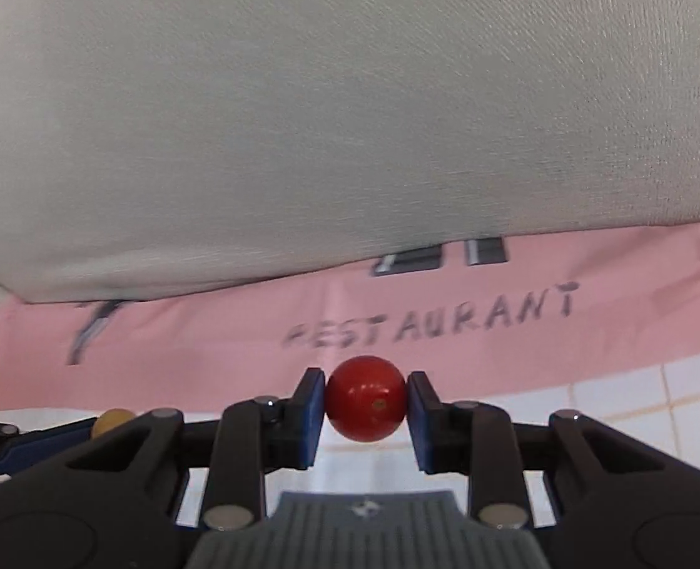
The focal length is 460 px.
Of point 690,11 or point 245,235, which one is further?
point 245,235

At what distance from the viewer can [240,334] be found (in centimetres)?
29.7

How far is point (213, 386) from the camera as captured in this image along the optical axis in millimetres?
279

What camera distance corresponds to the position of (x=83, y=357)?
33.5cm

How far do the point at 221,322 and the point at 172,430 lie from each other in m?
0.232

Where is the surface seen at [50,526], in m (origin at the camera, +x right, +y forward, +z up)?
(-0.041, 0.048, -0.033)

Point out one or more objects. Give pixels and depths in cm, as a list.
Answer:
- beige sofa cushion [348,61]: 23.5 cm
- red fruit [367,398]: 13.3 cm

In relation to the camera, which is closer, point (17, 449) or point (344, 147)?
point (17, 449)

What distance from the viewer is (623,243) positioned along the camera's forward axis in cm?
25.0

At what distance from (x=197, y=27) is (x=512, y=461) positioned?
0.270 meters

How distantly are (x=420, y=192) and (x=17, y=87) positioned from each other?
0.318 m

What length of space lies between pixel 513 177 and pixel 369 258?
0.107m

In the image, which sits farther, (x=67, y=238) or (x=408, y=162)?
(x=67, y=238)

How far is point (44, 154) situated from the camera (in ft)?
0.994

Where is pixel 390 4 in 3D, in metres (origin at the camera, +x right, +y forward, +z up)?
(0.020, 0.213, 0.145)

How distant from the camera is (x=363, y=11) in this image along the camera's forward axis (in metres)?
0.218

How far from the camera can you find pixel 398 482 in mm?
212

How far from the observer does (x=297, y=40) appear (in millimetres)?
233
